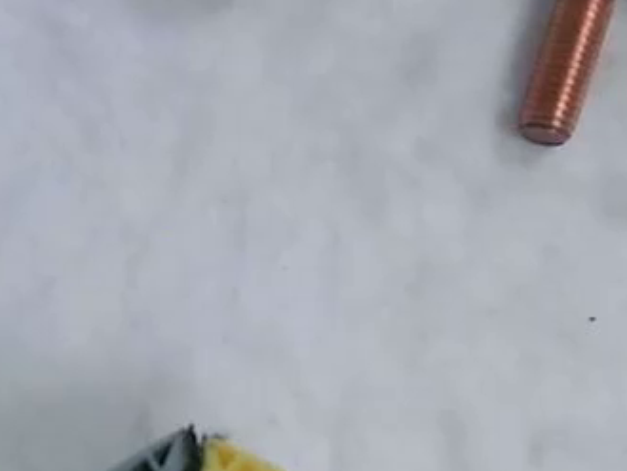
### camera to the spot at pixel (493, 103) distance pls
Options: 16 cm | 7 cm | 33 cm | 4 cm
16 cm

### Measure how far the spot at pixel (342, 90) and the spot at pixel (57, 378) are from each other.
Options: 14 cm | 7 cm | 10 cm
7 cm

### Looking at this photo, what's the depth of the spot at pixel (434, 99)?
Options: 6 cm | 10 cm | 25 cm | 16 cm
16 cm

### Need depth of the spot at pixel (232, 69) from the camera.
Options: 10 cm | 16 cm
16 cm

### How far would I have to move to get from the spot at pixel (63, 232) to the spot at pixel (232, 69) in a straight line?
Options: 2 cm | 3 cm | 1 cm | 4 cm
4 cm

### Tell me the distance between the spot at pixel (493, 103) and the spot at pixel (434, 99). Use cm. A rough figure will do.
1 cm

